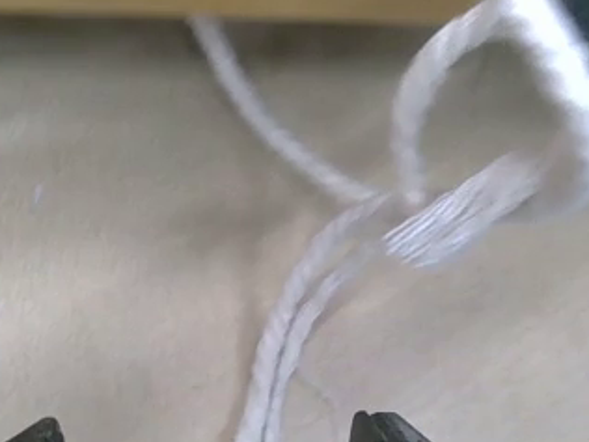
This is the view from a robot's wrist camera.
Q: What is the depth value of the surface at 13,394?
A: About 186 millimeters.
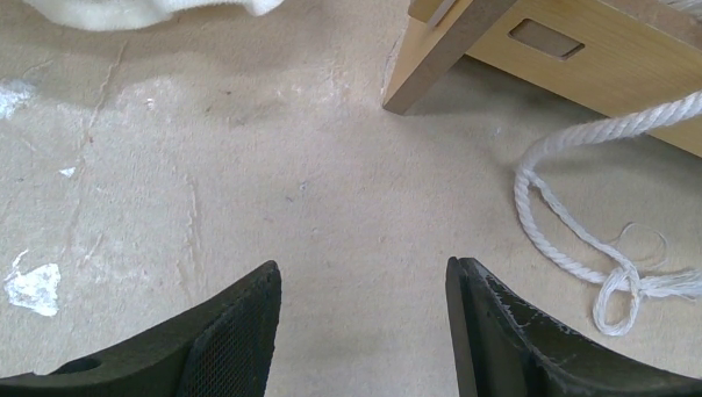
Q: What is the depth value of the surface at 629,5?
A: About 125 millimeters.
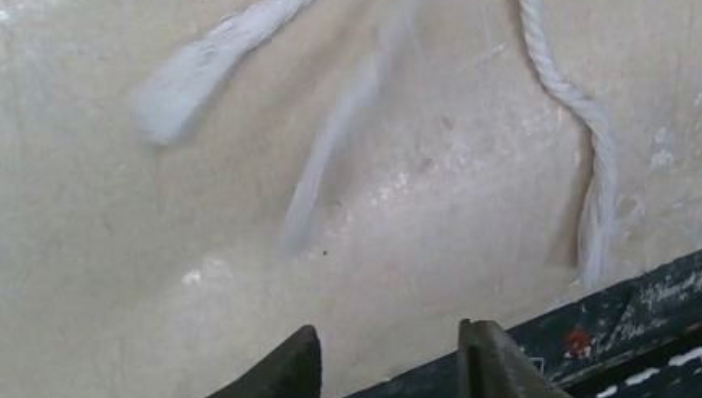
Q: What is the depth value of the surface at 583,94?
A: About 209 millimeters.
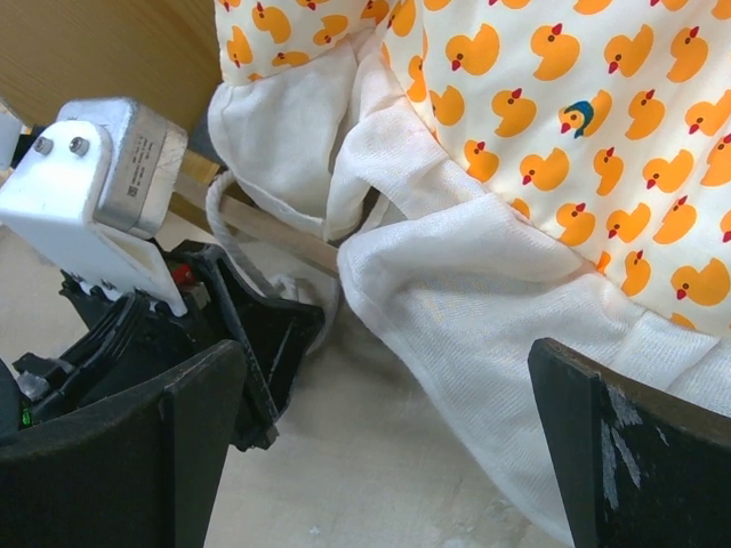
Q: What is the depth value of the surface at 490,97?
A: About 171 millimeters.
